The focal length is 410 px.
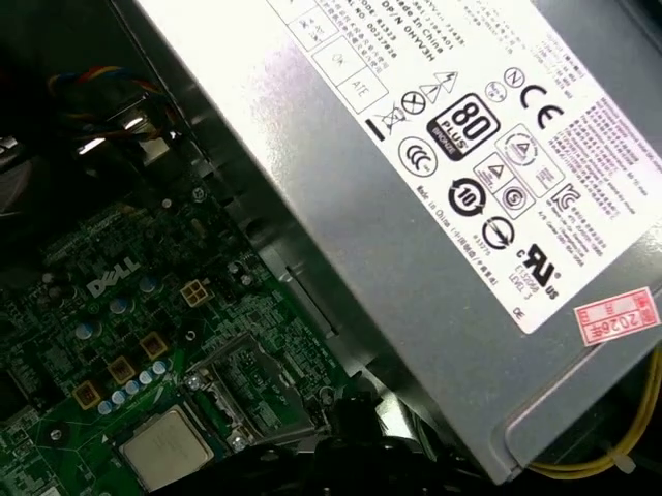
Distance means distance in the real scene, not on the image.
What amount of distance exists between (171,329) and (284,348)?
56 millimetres

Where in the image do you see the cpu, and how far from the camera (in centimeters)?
(167, 447), 18.7 centimeters

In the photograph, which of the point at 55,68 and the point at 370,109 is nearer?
the point at 370,109

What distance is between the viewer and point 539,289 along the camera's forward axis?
70 mm

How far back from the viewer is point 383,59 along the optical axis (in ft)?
0.24

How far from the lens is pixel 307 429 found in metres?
0.20

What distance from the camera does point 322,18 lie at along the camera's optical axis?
0.07 metres

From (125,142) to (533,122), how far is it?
0.531 feet

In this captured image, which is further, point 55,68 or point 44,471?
point 44,471

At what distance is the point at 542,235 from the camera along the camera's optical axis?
0.07m

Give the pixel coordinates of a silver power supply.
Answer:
(414, 155)

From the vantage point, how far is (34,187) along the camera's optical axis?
13.9 cm

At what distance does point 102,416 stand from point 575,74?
0.22 m

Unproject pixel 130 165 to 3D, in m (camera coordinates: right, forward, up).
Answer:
(-0.088, 0.178, 0.038)

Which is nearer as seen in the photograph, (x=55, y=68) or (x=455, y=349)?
(x=455, y=349)

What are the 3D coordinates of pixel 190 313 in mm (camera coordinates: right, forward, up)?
(-69, 200, -30)

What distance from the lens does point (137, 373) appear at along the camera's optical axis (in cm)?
18.9

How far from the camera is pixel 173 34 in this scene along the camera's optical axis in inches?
2.80
